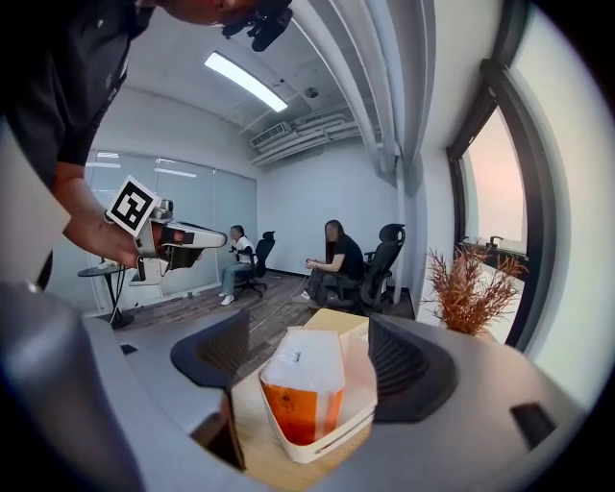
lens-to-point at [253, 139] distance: 248 cm
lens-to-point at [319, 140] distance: 233 cm
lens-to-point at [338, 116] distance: 193 cm
